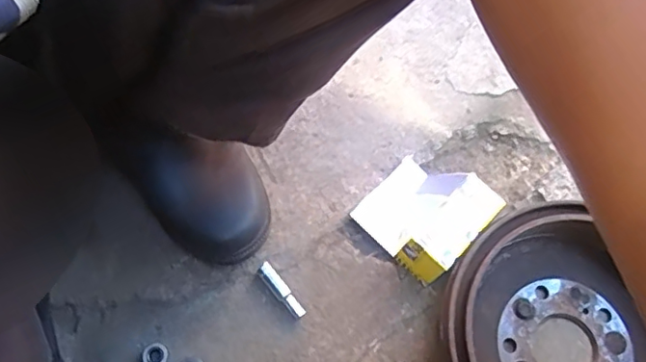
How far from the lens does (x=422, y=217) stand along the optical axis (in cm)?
59.8

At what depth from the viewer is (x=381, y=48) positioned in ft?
2.274

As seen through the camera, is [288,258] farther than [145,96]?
Yes

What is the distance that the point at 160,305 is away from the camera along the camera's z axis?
569 mm

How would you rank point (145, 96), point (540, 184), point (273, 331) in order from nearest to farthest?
point (145, 96), point (273, 331), point (540, 184)

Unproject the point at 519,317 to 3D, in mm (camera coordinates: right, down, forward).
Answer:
(200, 139, 573)

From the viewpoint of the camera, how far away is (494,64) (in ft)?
2.331

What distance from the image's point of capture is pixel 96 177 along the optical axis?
22.71 inches

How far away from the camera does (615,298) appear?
58.1 cm

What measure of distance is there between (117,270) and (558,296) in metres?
0.456

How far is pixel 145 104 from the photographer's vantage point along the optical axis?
1.541ft

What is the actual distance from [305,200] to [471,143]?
0.211m

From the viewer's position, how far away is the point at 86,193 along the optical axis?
57.6cm

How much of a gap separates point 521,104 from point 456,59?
0.318 feet

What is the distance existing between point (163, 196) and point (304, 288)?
169mm

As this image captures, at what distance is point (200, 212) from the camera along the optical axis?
1.804 feet

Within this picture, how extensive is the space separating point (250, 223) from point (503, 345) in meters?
0.280

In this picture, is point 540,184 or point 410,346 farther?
point 540,184

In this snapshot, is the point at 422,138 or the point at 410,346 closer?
the point at 410,346

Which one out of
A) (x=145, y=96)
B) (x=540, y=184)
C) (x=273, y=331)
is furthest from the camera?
(x=540, y=184)

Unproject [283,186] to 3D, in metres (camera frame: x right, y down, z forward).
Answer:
(-0.043, 0.006, 0.621)

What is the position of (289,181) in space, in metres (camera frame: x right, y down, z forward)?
(-0.037, 0.001, 0.623)

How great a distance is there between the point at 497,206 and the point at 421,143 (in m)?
0.126
